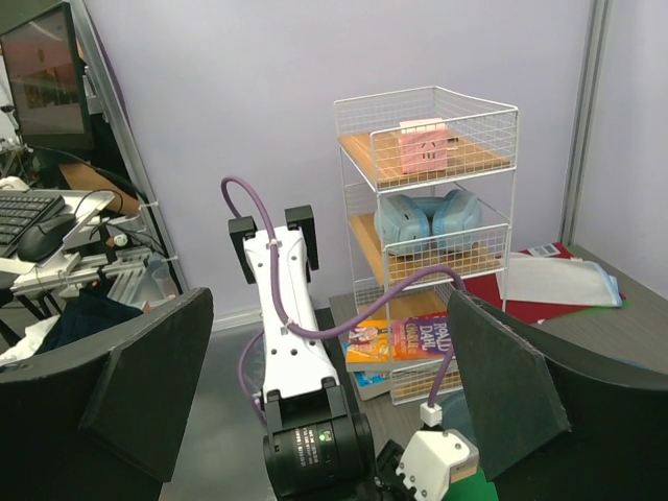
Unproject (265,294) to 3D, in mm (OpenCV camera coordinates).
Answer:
(-66, 42, 388)

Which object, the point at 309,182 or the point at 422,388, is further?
the point at 309,182

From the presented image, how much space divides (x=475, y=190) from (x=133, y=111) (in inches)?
30.14

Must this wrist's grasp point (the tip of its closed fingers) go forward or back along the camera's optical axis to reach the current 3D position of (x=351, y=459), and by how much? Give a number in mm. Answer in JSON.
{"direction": "forward", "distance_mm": 155}

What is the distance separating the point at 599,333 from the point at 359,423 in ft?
2.267

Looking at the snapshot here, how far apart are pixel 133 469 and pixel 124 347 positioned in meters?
0.029

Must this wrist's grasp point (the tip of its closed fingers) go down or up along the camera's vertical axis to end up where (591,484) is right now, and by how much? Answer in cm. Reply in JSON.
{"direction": "down", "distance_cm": 2.2}

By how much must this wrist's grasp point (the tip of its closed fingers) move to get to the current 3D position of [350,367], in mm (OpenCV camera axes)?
(29, 192, 580)

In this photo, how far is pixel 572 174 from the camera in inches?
39.99

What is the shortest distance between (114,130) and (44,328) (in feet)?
1.332

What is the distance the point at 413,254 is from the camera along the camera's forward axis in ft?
2.020

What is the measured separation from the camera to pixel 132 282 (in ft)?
4.091

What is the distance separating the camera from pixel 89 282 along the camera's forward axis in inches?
51.60

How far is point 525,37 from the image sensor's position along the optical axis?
0.857 metres

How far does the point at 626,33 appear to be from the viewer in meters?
0.832

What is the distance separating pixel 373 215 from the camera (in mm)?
849

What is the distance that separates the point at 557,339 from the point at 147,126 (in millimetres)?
861

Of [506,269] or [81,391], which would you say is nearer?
[81,391]

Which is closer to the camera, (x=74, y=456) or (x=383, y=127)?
(x=74, y=456)

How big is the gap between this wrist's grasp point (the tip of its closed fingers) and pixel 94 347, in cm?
7.9

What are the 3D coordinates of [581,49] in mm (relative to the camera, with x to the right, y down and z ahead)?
(545, -444, 895)

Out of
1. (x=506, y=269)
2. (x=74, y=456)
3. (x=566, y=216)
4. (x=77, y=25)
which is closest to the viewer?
(x=74, y=456)

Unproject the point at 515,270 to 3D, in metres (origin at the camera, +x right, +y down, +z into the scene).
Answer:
(0.429, 0.049, 0.974)

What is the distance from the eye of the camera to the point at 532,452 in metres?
0.085

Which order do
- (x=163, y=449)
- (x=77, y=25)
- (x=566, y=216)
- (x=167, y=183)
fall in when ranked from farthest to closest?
(x=566, y=216), (x=167, y=183), (x=77, y=25), (x=163, y=449)

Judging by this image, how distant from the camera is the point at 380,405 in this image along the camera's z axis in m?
0.723
